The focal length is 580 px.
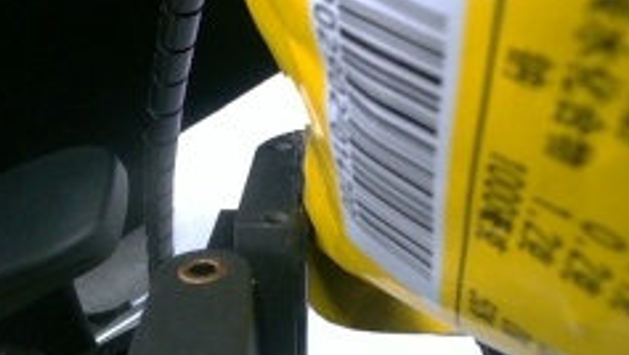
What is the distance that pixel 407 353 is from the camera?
0.223 m

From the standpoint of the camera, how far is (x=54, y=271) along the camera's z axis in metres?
0.249

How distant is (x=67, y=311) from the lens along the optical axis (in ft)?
0.989

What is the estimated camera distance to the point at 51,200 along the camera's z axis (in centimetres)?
26.9

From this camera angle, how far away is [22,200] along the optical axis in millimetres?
277

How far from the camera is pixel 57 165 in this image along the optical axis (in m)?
0.289

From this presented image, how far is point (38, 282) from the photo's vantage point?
0.250 metres
